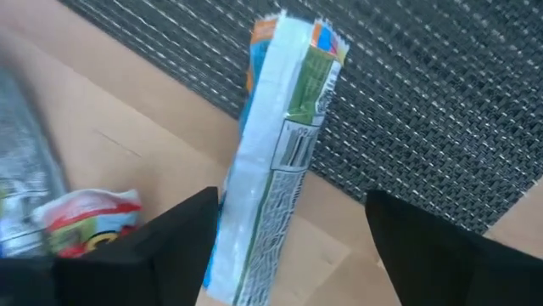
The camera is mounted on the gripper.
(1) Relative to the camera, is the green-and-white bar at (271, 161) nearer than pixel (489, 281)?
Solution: No.
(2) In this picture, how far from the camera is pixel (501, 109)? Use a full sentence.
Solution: In this image, the depth of pixel (501, 109) is roughly 119 millimetres.
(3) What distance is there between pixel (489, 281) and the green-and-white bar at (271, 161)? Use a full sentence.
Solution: From pixel (489, 281) to the green-and-white bar at (271, 161) it is 70 millimetres.
